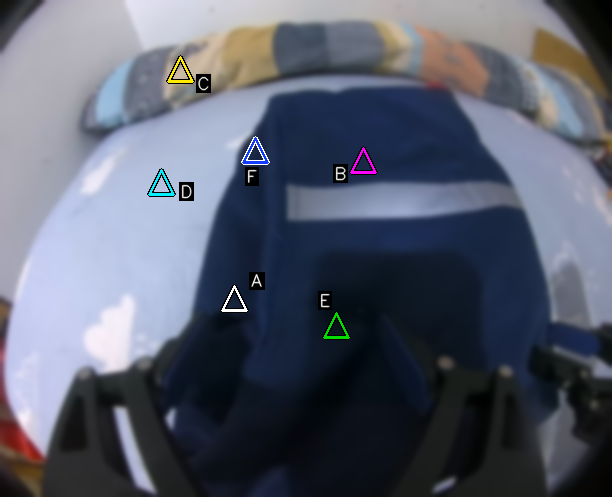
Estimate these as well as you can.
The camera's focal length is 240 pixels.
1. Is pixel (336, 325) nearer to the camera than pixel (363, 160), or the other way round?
Pixel (336, 325) is closer.
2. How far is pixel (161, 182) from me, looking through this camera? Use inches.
It's roughly 10.5 inches from the lens.
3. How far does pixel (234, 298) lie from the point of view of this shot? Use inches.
About 4.4 inches from the camera.
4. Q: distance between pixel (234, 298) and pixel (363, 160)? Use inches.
About 4.4 inches apart.
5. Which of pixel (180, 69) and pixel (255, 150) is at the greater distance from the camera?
That would be pixel (180, 69).
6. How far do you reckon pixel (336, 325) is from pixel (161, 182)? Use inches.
I'd say 11.2 inches.
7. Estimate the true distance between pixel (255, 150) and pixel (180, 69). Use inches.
Just about 17.7 inches.
